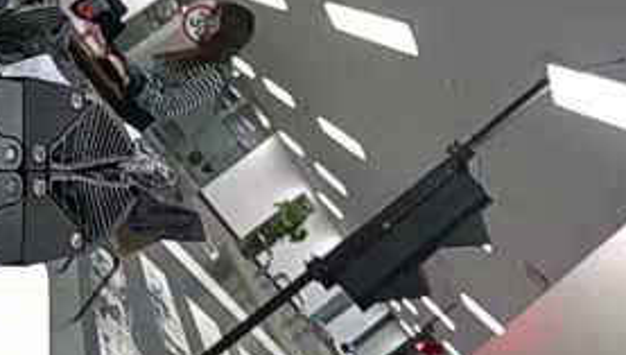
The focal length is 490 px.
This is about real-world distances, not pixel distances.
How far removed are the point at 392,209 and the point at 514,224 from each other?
2506 mm

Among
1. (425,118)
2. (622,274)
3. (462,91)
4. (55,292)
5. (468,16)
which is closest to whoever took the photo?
(622,274)

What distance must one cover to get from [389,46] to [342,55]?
1113mm

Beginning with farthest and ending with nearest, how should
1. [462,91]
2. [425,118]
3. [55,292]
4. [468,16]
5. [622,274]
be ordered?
1. [425,118]
2. [462,91]
3. [468,16]
4. [55,292]
5. [622,274]

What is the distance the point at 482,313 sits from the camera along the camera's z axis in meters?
6.563

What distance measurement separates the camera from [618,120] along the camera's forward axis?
2339mm

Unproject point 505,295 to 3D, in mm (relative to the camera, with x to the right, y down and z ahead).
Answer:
(2070, 1272, 5422)

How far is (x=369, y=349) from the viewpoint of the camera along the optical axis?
34.022ft

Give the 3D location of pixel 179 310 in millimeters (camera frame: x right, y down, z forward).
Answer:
(-1148, 1144, 4176)

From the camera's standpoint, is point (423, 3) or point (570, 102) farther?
point (423, 3)

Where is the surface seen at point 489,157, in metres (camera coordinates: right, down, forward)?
(1.320, -0.155, 3.749)

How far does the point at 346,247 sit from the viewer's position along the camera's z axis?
1995mm

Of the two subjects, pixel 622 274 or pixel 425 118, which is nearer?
pixel 622 274

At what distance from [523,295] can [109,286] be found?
3.886 m

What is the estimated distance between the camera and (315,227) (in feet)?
28.999

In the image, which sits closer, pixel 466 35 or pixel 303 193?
pixel 466 35

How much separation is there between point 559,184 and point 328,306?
7.436 m

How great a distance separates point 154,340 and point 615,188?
9.646 feet

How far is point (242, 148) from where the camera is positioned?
329.03 inches

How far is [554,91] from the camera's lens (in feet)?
8.450

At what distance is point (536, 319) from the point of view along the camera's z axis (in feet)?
7.284

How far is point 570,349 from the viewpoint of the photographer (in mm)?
2073

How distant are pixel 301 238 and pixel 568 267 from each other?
209.03 inches
